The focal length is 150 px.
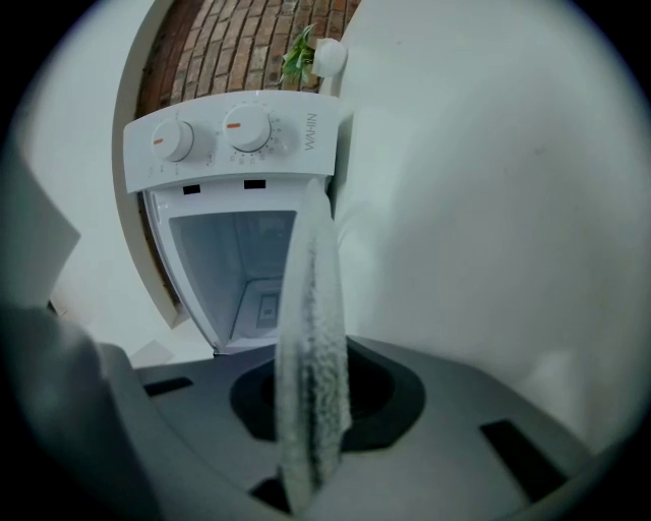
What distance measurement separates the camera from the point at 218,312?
0.270 meters

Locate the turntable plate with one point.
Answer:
[313, 336]

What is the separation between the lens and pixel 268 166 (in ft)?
0.401

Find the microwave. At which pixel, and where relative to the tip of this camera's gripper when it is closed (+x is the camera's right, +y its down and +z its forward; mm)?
(239, 142), offset (-67, -146, -12)

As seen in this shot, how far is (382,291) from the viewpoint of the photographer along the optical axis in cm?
11.3

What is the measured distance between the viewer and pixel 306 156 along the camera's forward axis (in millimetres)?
126

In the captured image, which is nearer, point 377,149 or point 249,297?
point 377,149

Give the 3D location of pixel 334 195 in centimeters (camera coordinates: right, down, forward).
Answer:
(0.4, -8.3, 19.3)

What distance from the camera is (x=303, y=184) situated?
0.168 meters

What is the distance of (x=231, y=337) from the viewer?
0.968ft

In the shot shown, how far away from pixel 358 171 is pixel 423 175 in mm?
76

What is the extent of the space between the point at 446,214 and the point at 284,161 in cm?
13.4

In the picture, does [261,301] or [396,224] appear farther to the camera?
[261,301]

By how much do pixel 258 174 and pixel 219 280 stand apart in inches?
10.98

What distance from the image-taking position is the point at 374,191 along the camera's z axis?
0.361 ft

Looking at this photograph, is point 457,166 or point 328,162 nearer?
point 457,166

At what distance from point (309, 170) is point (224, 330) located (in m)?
0.355

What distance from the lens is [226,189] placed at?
149 millimetres

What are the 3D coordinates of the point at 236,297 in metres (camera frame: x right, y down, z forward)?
(-0.268, 0.109, 0.388)
